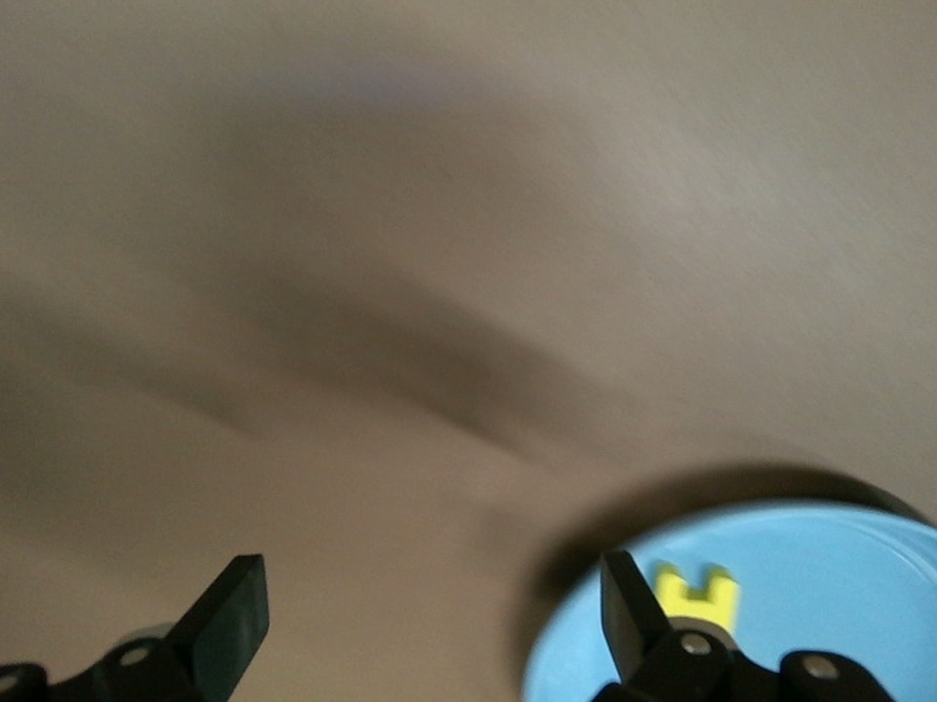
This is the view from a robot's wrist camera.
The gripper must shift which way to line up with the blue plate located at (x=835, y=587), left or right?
Right.
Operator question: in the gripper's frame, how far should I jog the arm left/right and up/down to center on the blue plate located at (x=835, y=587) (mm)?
Right: 157 mm / down: 41 mm.
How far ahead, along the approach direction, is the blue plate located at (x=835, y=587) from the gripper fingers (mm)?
55 mm.
